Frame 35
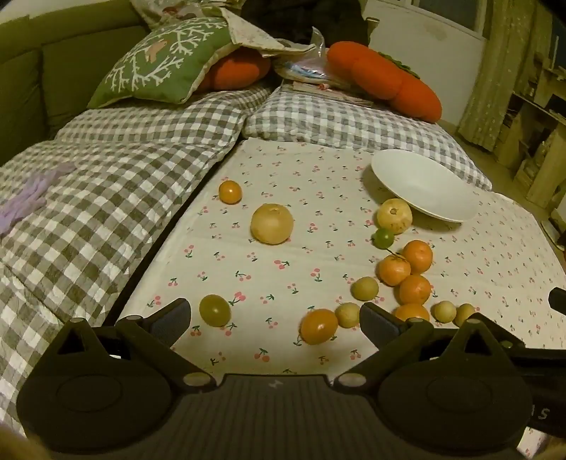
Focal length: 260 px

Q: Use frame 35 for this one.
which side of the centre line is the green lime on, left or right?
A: Right
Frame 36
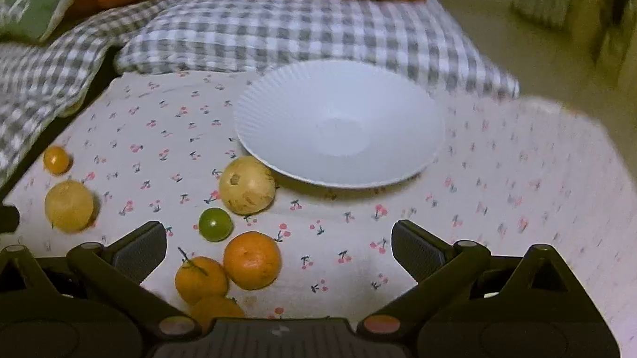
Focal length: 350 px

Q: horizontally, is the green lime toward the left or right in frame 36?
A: Left
